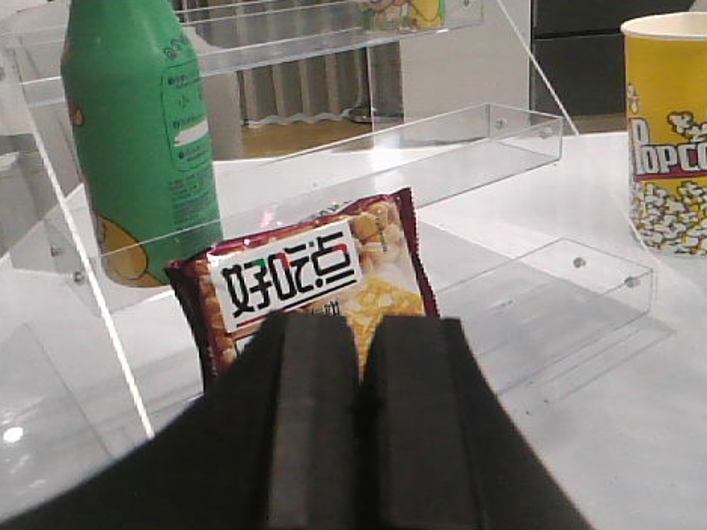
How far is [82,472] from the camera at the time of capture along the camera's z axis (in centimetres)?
41.8

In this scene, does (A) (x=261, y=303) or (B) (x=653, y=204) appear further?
(B) (x=653, y=204)

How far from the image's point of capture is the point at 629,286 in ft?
1.73

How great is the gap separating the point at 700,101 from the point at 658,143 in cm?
4.5

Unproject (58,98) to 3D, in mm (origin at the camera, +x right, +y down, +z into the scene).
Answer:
(-160, -90, 398)

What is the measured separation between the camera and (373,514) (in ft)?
0.25

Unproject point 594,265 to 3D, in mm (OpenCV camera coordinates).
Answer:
(190, 0, 582)

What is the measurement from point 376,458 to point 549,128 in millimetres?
467

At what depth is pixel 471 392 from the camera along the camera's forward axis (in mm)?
95

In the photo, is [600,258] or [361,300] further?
[600,258]

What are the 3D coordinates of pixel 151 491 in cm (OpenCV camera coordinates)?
(-1.9, 2.1, 7.2)

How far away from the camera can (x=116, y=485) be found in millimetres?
72

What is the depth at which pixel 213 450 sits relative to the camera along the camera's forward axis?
0.08 m

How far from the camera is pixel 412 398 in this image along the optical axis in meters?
0.09

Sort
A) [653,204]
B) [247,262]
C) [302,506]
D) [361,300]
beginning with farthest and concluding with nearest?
[653,204], [361,300], [247,262], [302,506]

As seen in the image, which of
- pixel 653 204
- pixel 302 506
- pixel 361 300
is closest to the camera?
pixel 302 506

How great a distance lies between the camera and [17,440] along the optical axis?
0.45 meters

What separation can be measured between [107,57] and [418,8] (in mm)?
253

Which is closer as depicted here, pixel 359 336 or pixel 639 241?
pixel 359 336

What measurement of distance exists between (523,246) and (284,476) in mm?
571

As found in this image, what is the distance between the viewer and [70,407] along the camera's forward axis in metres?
0.48

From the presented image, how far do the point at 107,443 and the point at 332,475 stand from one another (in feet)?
1.28

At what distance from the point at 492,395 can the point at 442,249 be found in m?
0.55
